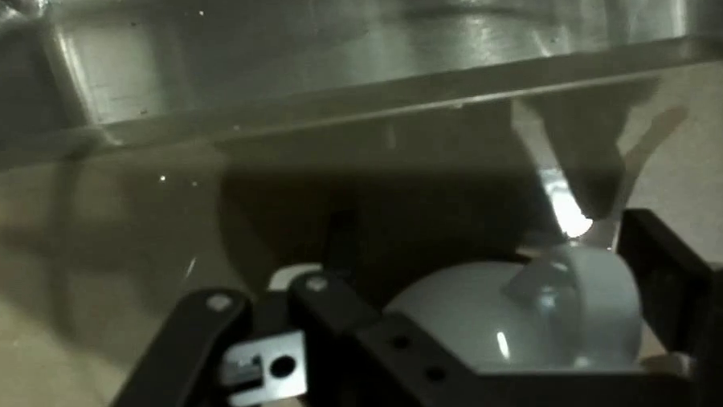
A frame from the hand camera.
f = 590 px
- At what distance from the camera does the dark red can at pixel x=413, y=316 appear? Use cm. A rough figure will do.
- Not found
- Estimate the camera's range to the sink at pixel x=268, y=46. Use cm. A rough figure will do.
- 31 centimeters
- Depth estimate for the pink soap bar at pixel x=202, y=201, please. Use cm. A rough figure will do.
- No pink soap bar visible
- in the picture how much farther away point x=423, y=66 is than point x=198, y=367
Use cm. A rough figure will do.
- 21 centimeters
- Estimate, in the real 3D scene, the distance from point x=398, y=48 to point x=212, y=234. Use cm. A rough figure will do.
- 17 centimeters
